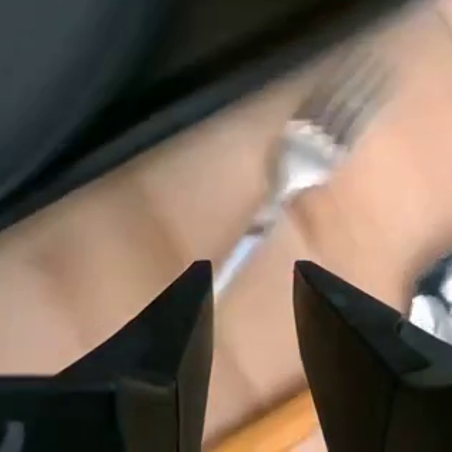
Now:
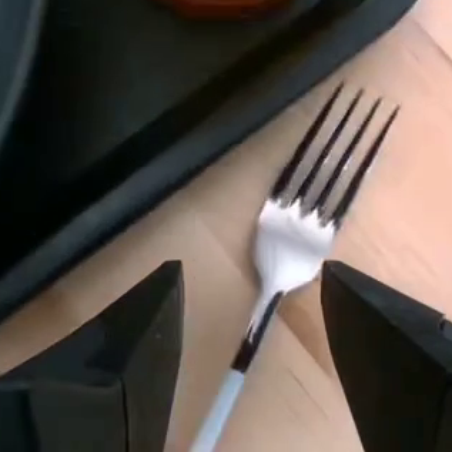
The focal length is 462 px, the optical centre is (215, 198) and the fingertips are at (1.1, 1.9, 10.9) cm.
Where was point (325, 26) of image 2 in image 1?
[357, 0]
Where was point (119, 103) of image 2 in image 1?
[194, 31]
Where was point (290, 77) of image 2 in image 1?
[321, 36]
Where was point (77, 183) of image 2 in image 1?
[148, 92]
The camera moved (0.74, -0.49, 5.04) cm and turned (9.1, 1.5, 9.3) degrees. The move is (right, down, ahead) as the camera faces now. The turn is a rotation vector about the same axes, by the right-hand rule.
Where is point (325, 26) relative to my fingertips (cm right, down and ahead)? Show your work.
In image 1: (357, 0)
Lens distortion: small
With the camera's turn undone = (357, 0) rotated by (-9.1, -1.5, -9.3) degrees = (310, 65)
Shift in y = 65 − 26 = 39 px
Pixels from centre = 65 − 198 = -133 px
Depth = (focal length × move down − pixels from centre × move ahead) / shift = (462 × (-0.49) − (-133) × 5.04) / 39 = (-226.38 − (-670.32)) / 39 = 443.94 / 39 = 11.4 cm
Right of the camera = (x − centre x) × depth / focal length = (325 − 215) × 11.4 / 462 = 2.7 cm
Down from the camera = (y − centre y) × depth / focal length = (26 − 198) × 11.4 / 462 = -4.2 cm
From the fingertips = (right, down, depth) − fingertips = (2.7, -4.2, 11.4) − (1.1, 1.9, 10.9) = (1.6, -6.1, 0.5) cm
If I closed now, would that point be between the fingertips? no
